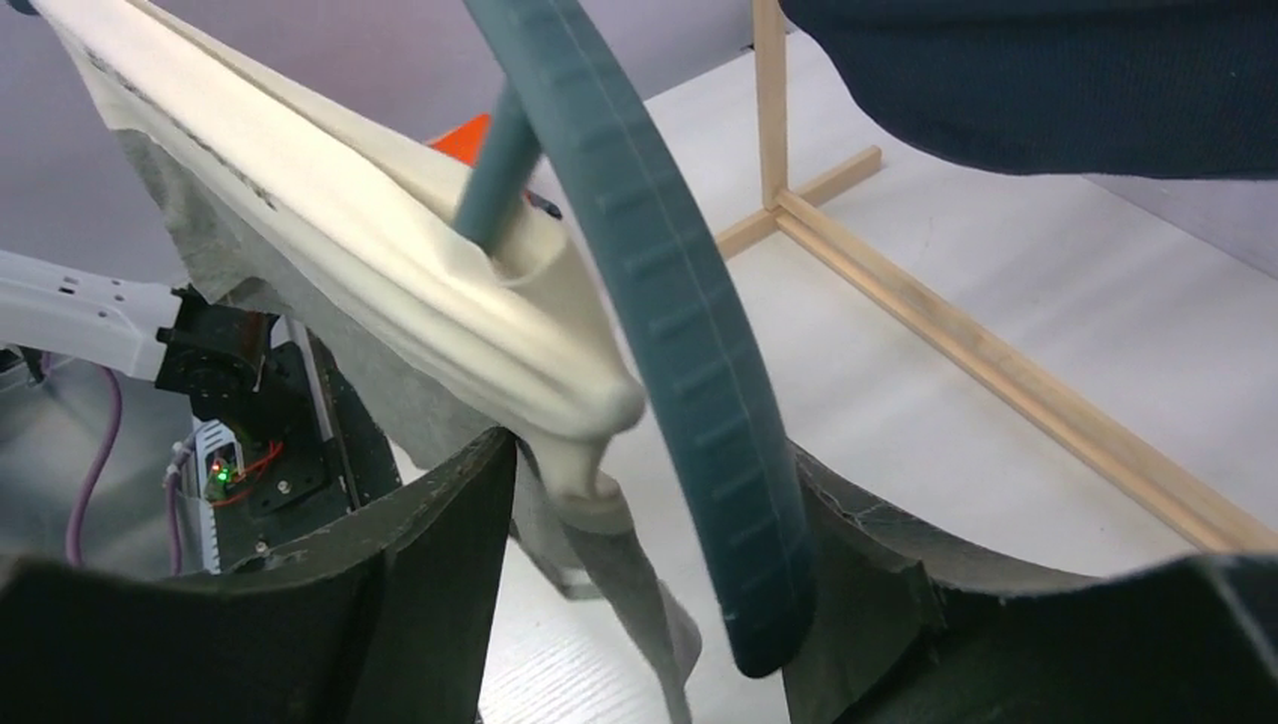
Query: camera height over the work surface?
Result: 463 millimetres
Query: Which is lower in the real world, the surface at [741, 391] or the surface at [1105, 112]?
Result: the surface at [1105, 112]
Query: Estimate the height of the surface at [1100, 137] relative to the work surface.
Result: 274 millimetres
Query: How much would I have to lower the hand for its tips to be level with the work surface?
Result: 337 millimetres
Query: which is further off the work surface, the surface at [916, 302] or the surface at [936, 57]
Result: the surface at [936, 57]
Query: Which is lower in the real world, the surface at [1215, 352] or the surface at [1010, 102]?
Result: the surface at [1215, 352]
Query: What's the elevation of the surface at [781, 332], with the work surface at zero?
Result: 0 millimetres
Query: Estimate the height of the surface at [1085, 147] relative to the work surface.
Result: 268 millimetres
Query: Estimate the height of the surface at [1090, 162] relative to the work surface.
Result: 258 millimetres
